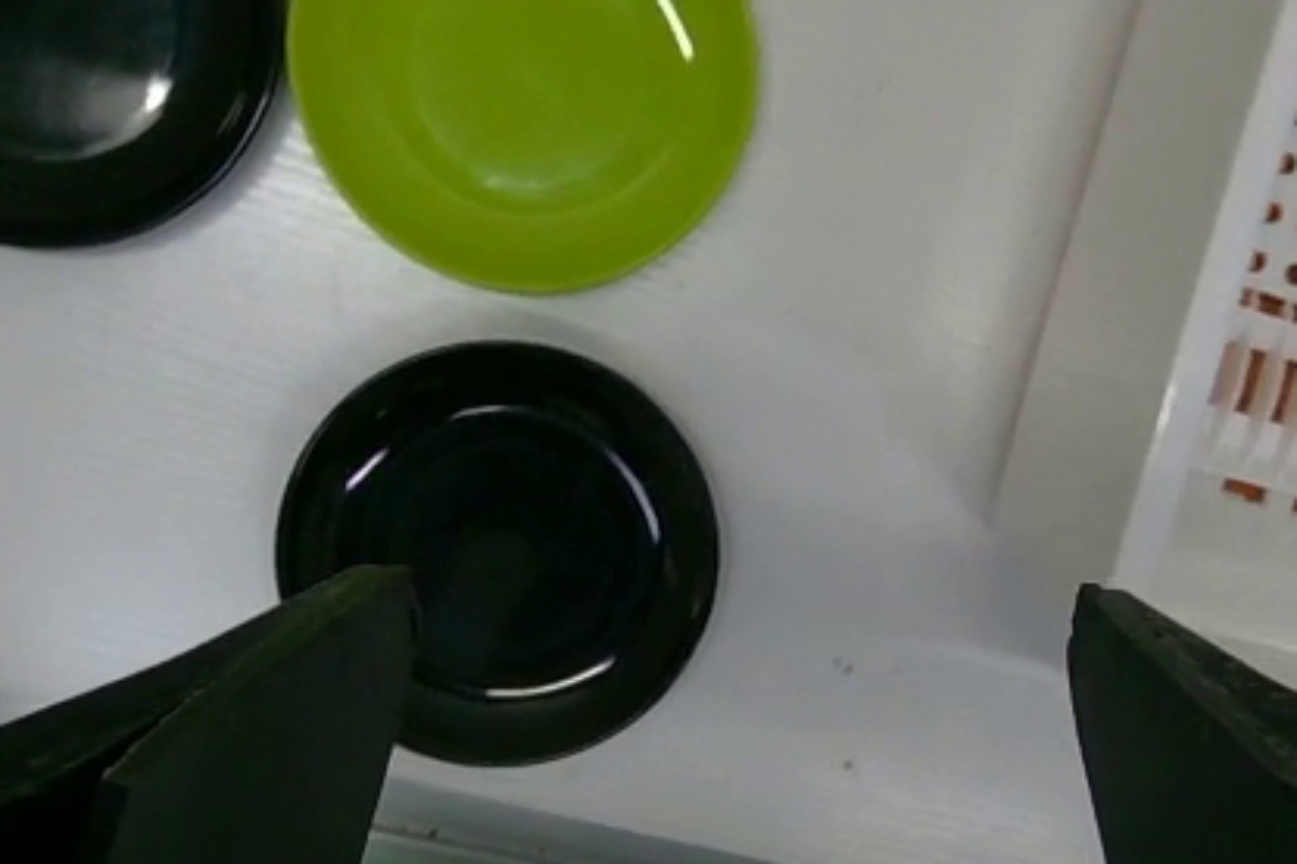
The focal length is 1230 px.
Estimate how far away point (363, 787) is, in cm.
13.4
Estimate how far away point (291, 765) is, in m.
0.115
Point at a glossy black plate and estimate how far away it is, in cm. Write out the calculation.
Pixel: (503, 469)
Opposite edges: (376, 380), (640, 712)
Apparent size = sqrt((640 - 376)^2 + (712 - 380)^2) = 424 px
Actual size: about 14.8 cm
Distance from the camera = focal length * actual size / apparent size = 1230 * 14.8 / 424 = 42.9 cm
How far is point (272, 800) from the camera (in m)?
0.111
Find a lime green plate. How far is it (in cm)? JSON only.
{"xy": [522, 26], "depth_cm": 41.0}
